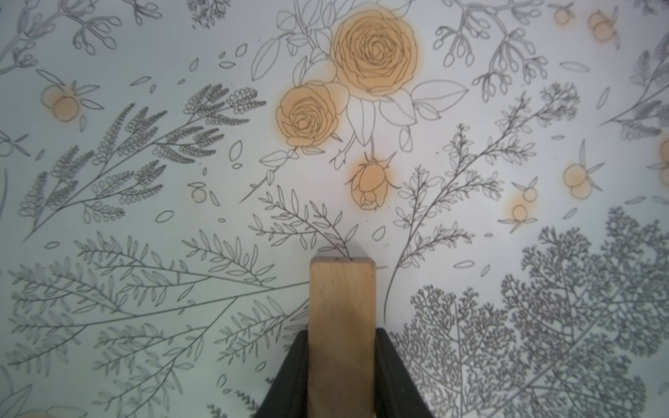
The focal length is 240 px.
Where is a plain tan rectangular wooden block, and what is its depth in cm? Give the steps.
Pixel: (342, 279)
Edge pixels: (308, 337), (374, 338)
Apparent size = √((374 - 308)² + (338 - 337)²) = 66 px
Real size ≈ 2.4 cm
Depth = focal length × real size / apparent size = 240 × 2.4 / 66 = 8.7 cm
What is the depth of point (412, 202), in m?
0.102
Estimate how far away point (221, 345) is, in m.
0.097
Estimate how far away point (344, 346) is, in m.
0.084
